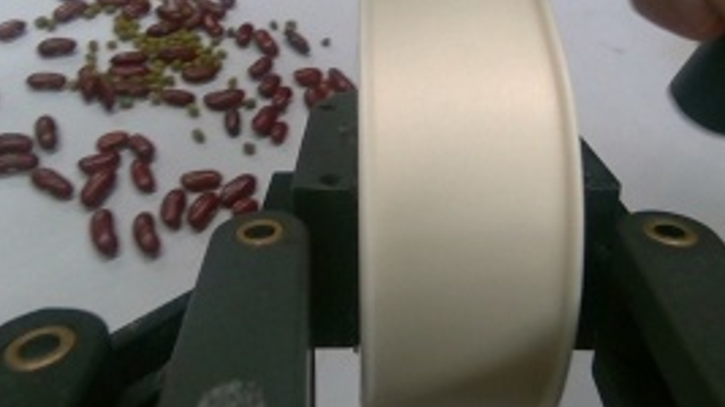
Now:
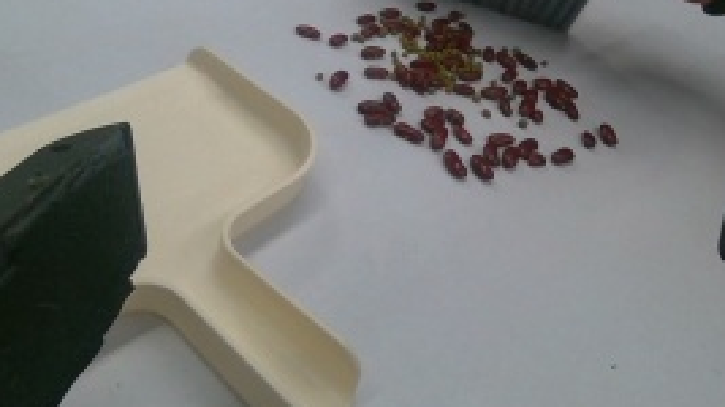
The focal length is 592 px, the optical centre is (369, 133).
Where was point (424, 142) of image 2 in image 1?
[74, 197]
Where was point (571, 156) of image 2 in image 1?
hidden
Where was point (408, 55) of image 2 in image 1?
[117, 45]
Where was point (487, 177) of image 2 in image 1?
[150, 250]
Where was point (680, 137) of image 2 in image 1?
hidden
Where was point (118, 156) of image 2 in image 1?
on the gripper
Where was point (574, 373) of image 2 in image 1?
out of view
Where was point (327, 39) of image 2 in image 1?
out of view
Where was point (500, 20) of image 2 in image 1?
out of view
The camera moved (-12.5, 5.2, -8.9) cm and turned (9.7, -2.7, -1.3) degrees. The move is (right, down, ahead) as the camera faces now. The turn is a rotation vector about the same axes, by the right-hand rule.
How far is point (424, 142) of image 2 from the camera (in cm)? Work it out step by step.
Same point in image 1: (74, 197)
Lens distortion: small
Without the rotation = (74, 197) rotated by (-9.7, 2.7, 1.3) degrees = (97, 292)
Shift in x = 97 − 424 = -327 px
Pixels from centre = 97 − 369 = -272 px
Depth = (focal length × move right − pixels from centre × move ahead) ÷ shift = (592 × (-12.5) − (-272) × (-8.9)) ÷ (-327) = (-7400 − 2420.8) ÷ (-327) = -9820.8 ÷ (-327) = 30.0 cm
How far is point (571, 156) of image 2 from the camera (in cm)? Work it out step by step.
Same point in image 1: hidden, so can't triangulate
Depth ≈ 31.3 cm
